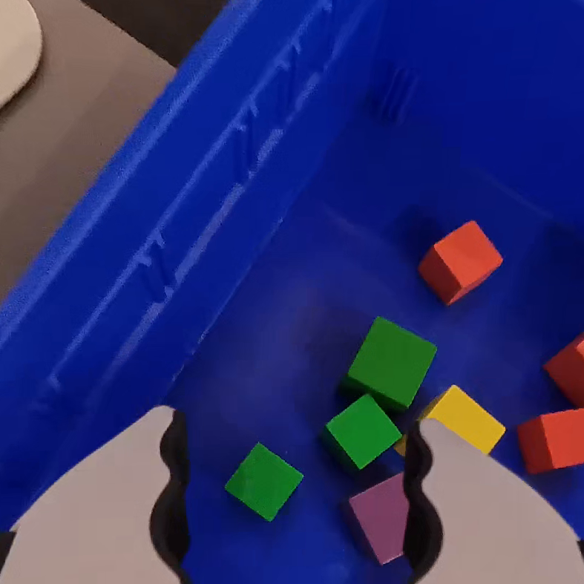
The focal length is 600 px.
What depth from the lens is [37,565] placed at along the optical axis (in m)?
0.078

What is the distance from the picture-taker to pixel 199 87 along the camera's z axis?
0.157 metres

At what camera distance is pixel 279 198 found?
0.242 m

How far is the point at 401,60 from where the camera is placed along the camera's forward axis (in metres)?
0.261

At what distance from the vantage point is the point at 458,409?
209 millimetres

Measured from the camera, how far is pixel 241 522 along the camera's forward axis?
0.208 meters

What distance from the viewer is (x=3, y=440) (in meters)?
0.139

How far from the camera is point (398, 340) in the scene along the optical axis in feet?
0.706
